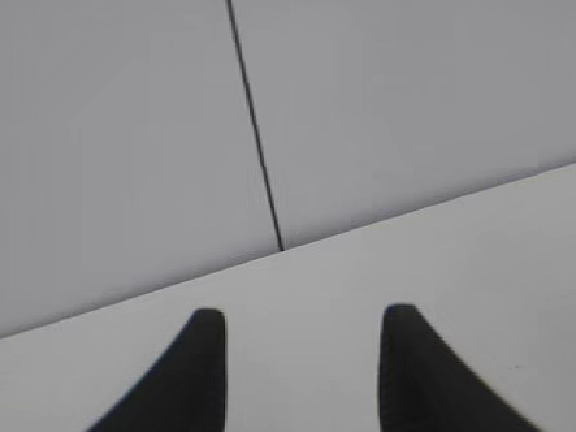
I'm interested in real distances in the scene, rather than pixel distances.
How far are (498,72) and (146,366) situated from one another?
1.243ft

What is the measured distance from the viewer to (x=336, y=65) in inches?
19.65

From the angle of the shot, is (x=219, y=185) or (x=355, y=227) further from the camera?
(x=355, y=227)

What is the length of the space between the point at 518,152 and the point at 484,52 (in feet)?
0.396

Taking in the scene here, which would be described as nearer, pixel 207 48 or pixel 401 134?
pixel 207 48

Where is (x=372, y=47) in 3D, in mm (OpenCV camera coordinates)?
(67, -134, 499)

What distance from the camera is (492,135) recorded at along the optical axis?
23.09 inches

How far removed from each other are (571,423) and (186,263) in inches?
12.62

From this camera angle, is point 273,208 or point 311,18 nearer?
point 311,18

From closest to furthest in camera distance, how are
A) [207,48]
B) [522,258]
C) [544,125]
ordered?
[207,48], [522,258], [544,125]

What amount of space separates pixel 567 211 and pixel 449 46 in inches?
7.02

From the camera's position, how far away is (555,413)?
41.7 centimetres

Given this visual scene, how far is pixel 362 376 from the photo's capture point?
46.1 cm

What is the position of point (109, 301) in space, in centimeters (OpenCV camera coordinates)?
(-15.6, 7.4, 56.8)

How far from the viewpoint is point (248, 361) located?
48.8 cm

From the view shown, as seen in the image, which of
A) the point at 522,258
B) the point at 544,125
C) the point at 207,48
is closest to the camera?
the point at 207,48

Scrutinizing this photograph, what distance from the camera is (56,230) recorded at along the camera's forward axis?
1.681 feet

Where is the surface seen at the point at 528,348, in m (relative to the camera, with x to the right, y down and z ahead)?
(0.168, 0.091, 0.457)

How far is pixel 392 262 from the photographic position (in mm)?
543

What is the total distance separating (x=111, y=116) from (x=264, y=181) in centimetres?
14.0

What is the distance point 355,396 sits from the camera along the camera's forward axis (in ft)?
1.477

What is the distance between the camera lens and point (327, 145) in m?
0.540

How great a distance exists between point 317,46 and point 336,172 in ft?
0.397
